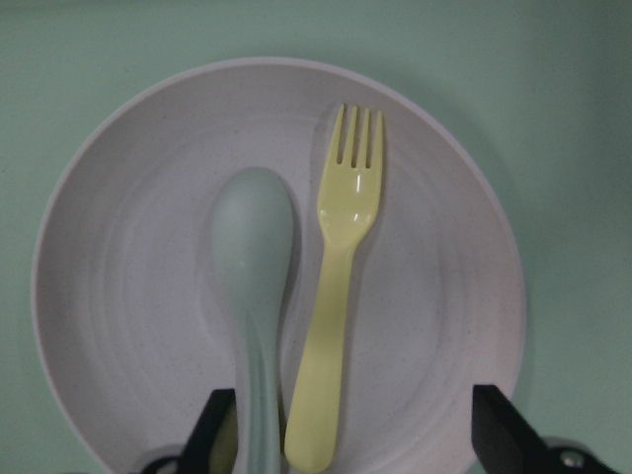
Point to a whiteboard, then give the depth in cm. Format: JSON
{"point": null, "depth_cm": null}
How much distance separates the camera from the round off-white plate located at [129, 297] in cm? Format: JSON
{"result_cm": 20.6}
How far would I have to move to get from the spot at pixel [33, 206] to the spot at pixel [549, 294] in a straight line in cm? Format: JSON
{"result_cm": 23.4}
Along the viewing direction, how far away is the grey-green spoon located at [252, 257] in cm? Format: JSON
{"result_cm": 18.7}
Please estimate how far the spot at pixel [427, 65] lies from the spot at pixel [255, 331]. Use cm. Format: JSON
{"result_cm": 13.2}
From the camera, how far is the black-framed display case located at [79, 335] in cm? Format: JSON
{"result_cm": null}
